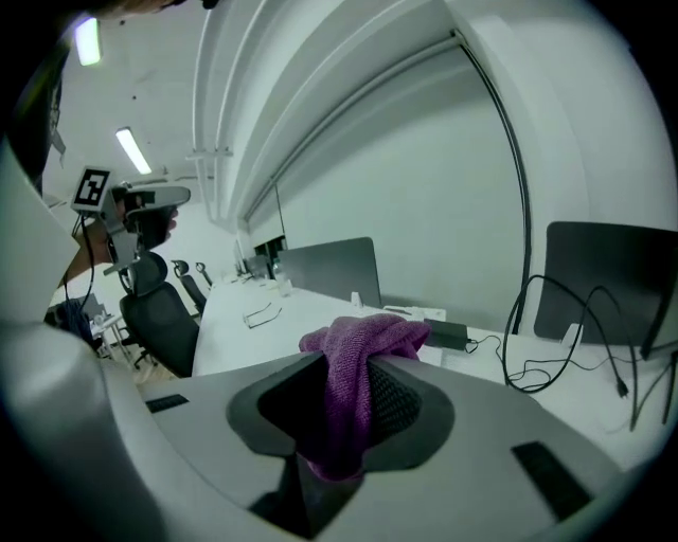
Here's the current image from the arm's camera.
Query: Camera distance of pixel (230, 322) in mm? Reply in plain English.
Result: The z-distance from the camera to pixel (230, 322) is 634 millimeters.
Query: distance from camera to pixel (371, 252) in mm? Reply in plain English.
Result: Along the camera's viewing axis, pixel (371, 252) is 498 millimeters out.
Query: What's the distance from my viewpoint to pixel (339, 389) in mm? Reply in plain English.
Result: Pixel (339, 389) lies at roughly 84 millimeters from the camera.
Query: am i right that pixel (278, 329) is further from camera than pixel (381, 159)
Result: No.
